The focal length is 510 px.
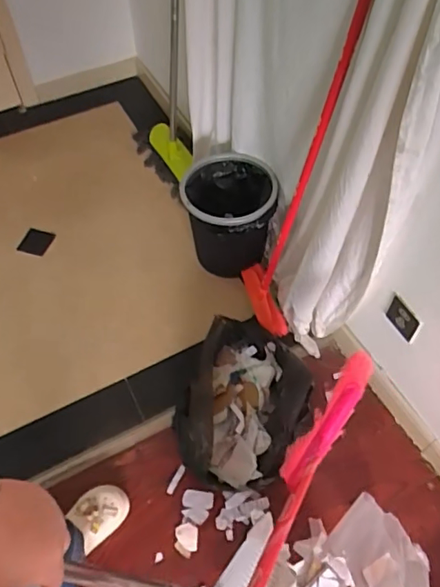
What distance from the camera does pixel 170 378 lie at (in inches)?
55.73

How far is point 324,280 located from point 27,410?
93.5 cm

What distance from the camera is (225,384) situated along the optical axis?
1328mm

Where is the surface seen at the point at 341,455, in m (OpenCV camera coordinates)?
(0.298, 0.397, 1.290)

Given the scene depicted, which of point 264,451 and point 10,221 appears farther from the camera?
point 10,221

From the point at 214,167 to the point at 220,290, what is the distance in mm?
381

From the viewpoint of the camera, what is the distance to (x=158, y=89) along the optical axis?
6.870 feet

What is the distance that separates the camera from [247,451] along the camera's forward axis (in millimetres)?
1230

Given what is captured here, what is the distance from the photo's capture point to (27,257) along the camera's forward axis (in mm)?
1692

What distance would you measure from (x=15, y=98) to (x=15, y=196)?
1.955ft

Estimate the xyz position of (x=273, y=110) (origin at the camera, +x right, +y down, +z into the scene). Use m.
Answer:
(0.134, -0.463, 1.272)

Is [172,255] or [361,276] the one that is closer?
[361,276]

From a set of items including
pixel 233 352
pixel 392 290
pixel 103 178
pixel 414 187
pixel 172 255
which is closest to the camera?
pixel 414 187

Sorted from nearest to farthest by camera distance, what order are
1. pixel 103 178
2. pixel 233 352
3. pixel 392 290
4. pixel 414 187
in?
pixel 414 187, pixel 392 290, pixel 233 352, pixel 103 178

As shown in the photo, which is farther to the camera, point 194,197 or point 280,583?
point 194,197

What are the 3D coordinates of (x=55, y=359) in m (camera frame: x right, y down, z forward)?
(-0.502, 0.200, 1.584)

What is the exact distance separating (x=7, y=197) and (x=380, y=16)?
4.519 feet

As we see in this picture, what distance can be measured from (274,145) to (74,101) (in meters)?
1.127

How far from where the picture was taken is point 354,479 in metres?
1.265

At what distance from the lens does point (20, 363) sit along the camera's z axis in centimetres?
158.1

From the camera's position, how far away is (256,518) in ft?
4.028

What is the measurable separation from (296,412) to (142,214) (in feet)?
2.792

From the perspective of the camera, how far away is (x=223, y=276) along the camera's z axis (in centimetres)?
161.9
